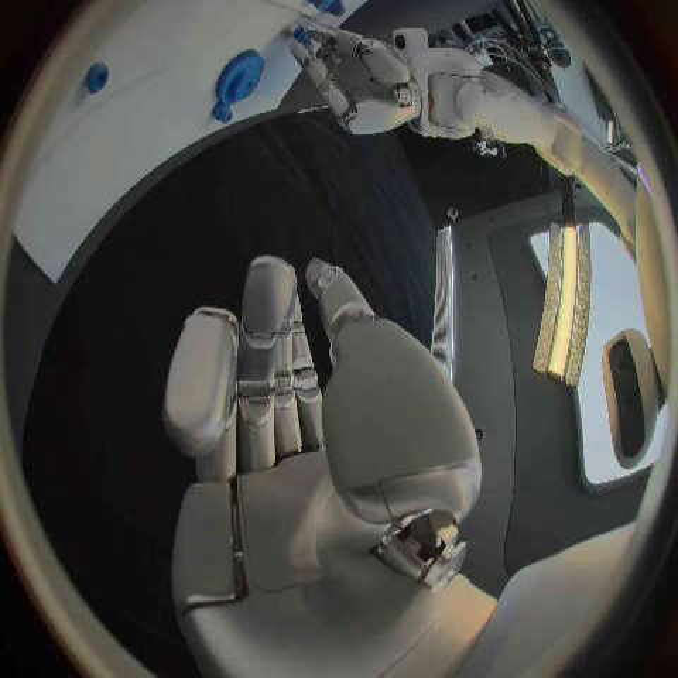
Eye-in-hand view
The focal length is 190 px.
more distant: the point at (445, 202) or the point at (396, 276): point at (445, 202)
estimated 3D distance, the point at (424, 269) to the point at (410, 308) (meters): 0.59
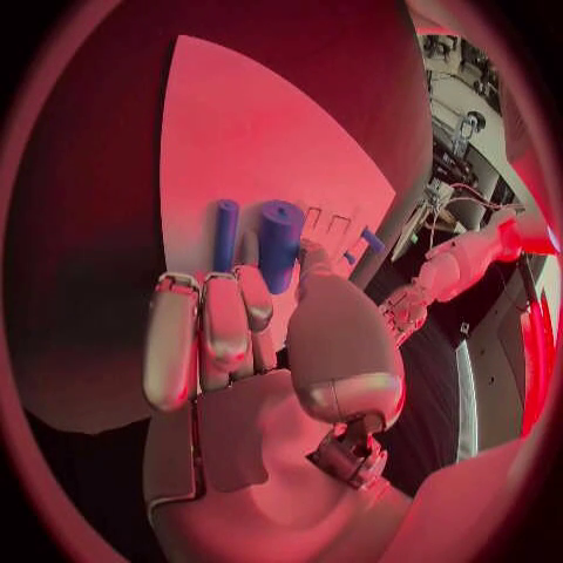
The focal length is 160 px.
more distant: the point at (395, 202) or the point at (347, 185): point at (395, 202)
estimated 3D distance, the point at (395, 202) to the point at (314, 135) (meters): 0.33
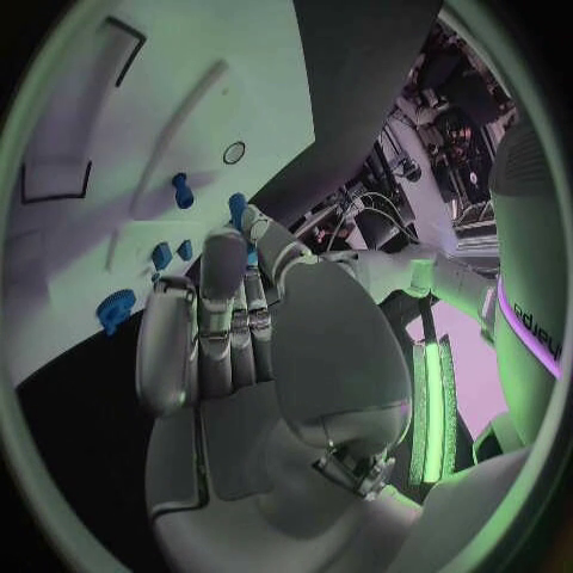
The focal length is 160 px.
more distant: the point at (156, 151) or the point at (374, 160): point at (374, 160)
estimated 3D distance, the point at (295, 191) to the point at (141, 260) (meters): 0.30
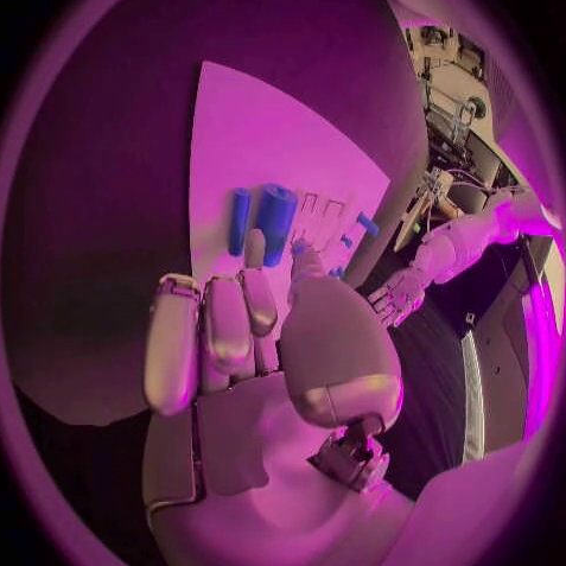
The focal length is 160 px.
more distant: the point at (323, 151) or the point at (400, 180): point at (400, 180)
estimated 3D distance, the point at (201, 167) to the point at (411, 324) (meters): 1.86
